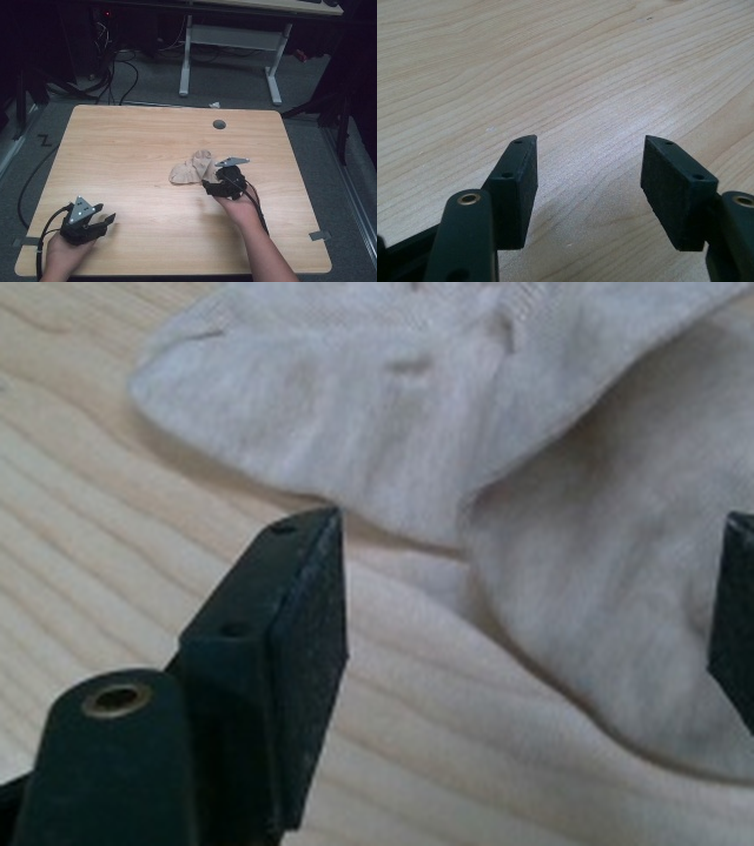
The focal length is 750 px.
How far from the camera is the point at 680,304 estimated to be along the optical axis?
120 millimetres

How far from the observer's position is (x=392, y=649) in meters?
0.155

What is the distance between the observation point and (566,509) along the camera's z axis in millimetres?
147

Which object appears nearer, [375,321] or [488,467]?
[488,467]

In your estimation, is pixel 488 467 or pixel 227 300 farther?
pixel 227 300

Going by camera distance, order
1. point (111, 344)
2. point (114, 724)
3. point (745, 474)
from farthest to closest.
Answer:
point (111, 344)
point (745, 474)
point (114, 724)

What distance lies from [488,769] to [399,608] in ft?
0.124

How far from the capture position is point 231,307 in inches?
7.13

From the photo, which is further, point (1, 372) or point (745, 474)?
point (1, 372)

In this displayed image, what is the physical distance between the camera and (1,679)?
16.5 cm

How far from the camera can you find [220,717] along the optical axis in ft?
0.246

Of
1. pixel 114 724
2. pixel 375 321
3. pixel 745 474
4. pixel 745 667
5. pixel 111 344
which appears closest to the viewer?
pixel 114 724

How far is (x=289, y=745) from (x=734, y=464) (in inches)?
4.00

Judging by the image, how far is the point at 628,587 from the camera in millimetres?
140

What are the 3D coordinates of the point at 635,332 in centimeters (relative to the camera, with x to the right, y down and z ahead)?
(4.5, -4.0, 12.3)

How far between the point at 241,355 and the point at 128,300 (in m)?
0.052

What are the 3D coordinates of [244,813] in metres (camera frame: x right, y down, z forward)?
(-0.013, 0.025, 0.078)

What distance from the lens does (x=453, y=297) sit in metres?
0.178

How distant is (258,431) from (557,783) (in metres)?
0.099

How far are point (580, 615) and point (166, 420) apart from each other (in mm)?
102

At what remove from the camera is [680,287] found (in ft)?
0.412

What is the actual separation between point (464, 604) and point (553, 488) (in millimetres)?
31

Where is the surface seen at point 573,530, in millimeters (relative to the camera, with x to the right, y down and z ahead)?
(40, -7, 146)
